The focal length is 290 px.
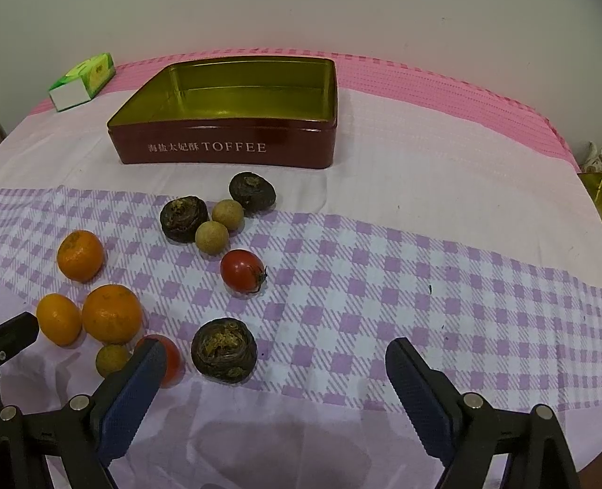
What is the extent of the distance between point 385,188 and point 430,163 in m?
0.08

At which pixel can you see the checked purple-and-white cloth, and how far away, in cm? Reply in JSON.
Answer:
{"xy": [373, 270], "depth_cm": 20.5}

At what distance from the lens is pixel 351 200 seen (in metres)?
0.24

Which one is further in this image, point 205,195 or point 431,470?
point 205,195

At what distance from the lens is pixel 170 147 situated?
0.25 meters

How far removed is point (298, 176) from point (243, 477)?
0.782 feet

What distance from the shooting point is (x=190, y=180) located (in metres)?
0.25

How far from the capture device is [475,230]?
23.2cm

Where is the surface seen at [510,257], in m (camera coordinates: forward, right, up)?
(0.217, 0.195, -0.009)

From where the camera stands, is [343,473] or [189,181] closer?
[343,473]

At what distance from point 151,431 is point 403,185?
28.3cm

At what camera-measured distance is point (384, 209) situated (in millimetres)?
239

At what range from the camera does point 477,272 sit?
208mm

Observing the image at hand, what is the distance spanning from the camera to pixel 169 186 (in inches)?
9.78

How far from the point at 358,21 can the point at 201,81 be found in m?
0.30

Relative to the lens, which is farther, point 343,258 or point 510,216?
point 510,216

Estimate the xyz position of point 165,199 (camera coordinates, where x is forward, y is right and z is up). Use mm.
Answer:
(239, -122, 42)

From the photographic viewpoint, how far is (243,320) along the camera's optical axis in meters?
0.18
